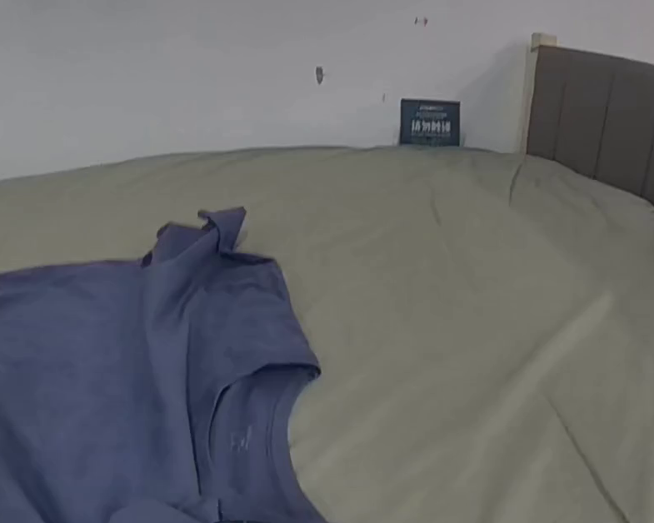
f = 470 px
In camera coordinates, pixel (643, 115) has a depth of 79.9 centimeters.
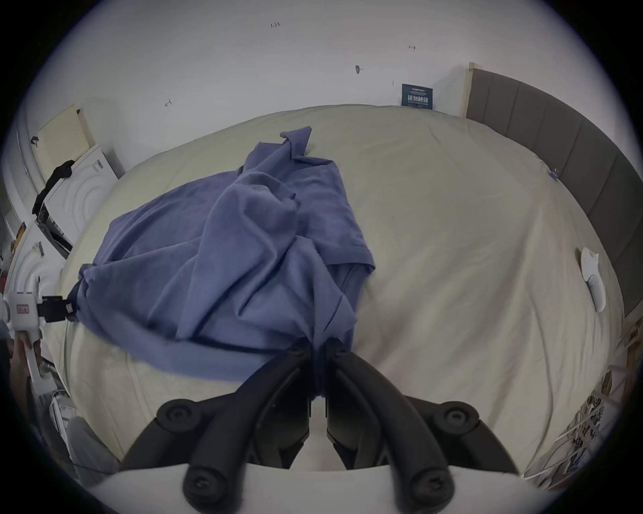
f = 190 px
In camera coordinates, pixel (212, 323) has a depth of 14.5 centimeters.
